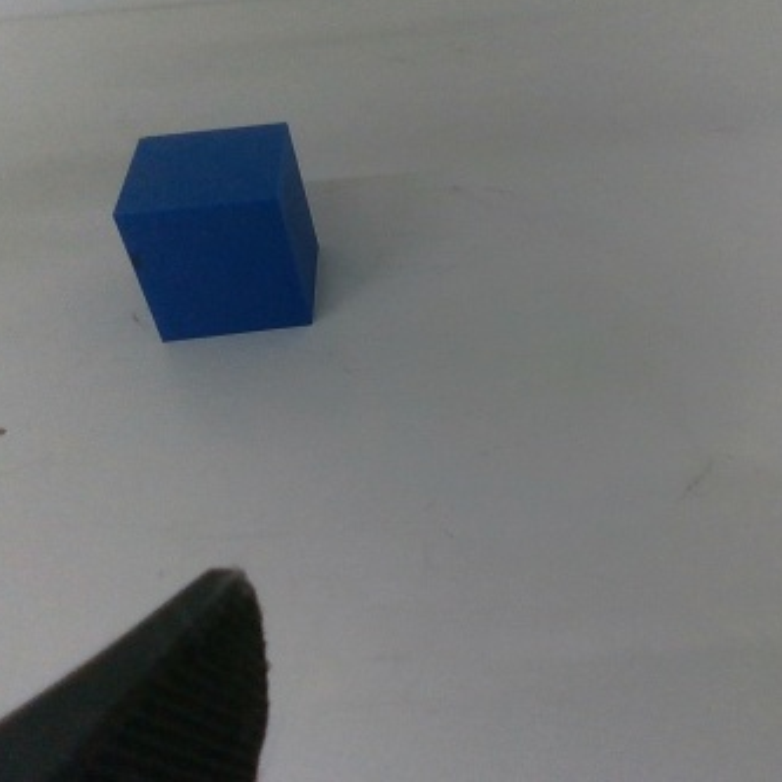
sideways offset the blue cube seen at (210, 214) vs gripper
0.110 m left, more or less.
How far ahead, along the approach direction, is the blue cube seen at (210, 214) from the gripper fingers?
0.233 m from the fingertips.
